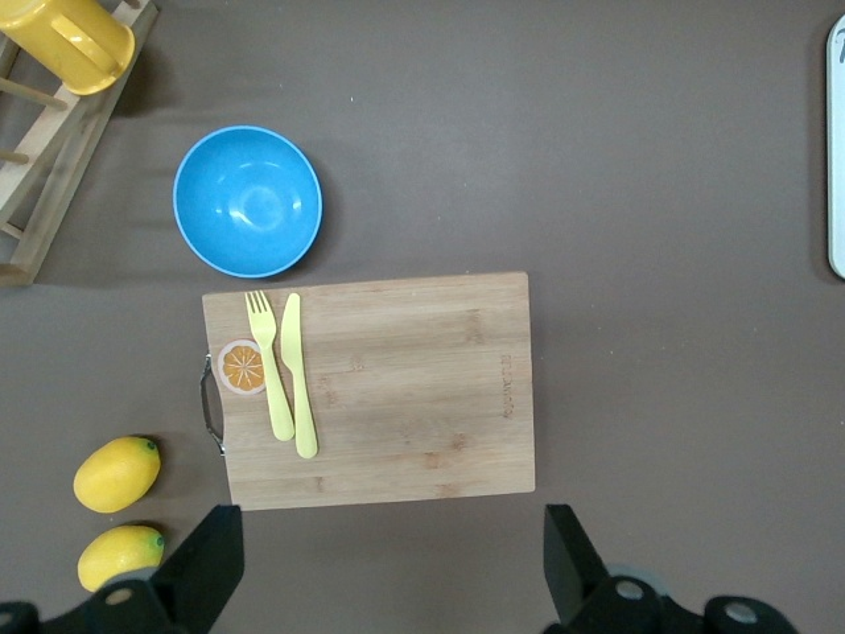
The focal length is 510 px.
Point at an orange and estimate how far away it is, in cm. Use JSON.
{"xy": [239, 366], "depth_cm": 52.3}
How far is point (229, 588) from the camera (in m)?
0.139
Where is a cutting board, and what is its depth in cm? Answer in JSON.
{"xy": [417, 363], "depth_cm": 52.7}
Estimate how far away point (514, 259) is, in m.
0.526
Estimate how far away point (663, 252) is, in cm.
52.6
